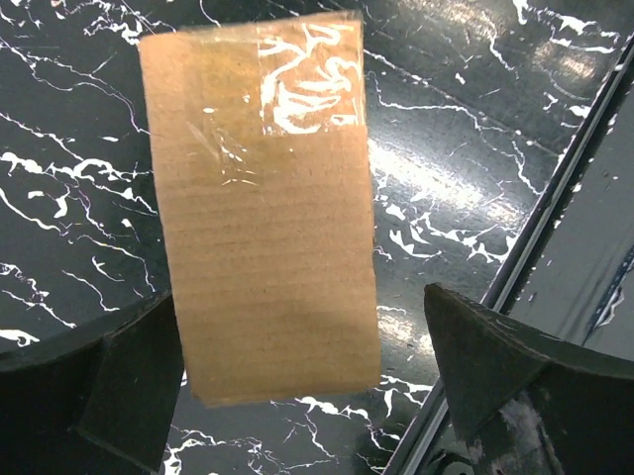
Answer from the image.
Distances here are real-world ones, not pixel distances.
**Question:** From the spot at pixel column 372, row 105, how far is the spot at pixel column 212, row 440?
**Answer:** Roughly 28.0 centimeters

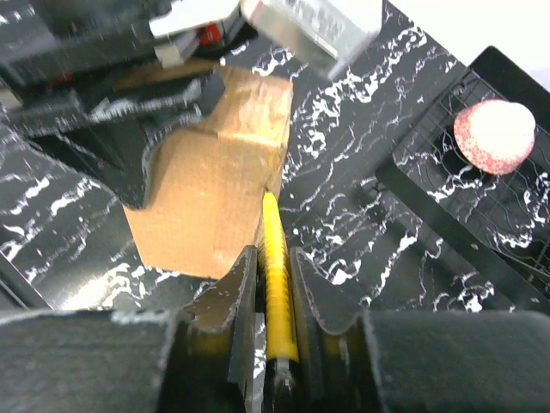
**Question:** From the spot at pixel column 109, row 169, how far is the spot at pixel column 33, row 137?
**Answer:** Roughly 3.7 centimeters

